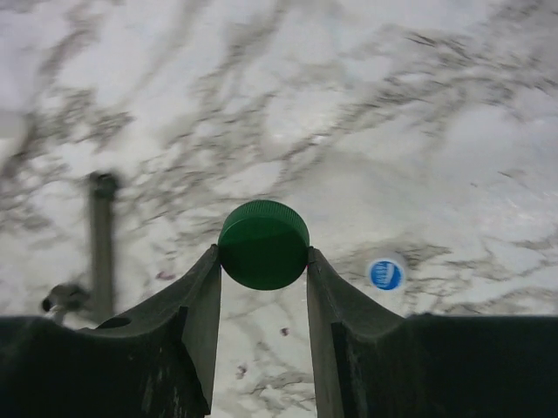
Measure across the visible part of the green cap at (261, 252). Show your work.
Actual size: about 4.1 cm
Opposite edges: (250, 288), (278, 202)
Apparent size = sqrt((278 - 250)^2 + (288 - 202)^2) = 90 px
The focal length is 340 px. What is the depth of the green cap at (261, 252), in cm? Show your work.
Distance from the camera = focal length * actual size / apparent size = 340 * 4.1 / 90 = 15.5 cm
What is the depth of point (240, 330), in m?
0.357
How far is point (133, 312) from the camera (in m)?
0.082
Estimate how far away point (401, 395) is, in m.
0.041
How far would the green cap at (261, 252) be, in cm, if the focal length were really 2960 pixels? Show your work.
Distance from the camera = focal length * actual size / apparent size = 2960 * 4.1 / 90 = 134.8 cm
